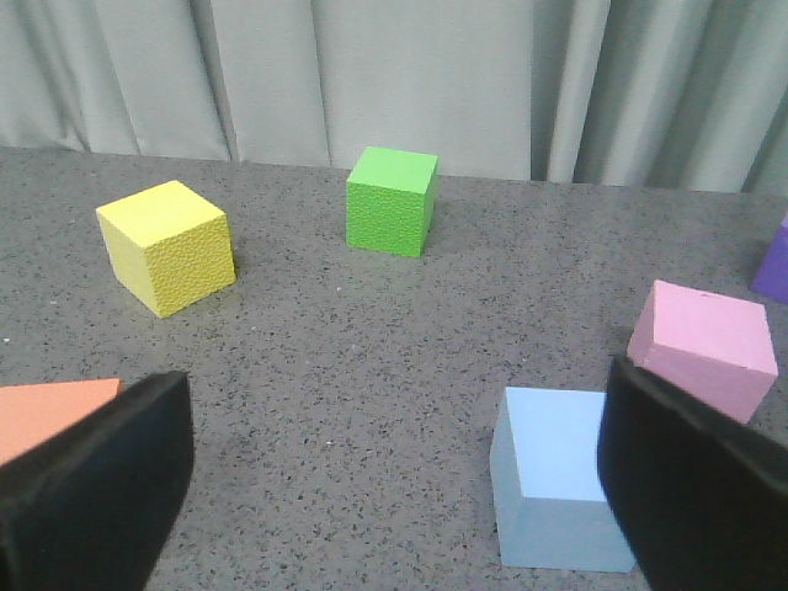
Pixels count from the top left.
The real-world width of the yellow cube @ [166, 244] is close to 9 cm.
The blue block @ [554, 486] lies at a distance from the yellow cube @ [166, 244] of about 27 cm.
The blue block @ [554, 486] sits 26 cm from the camera.
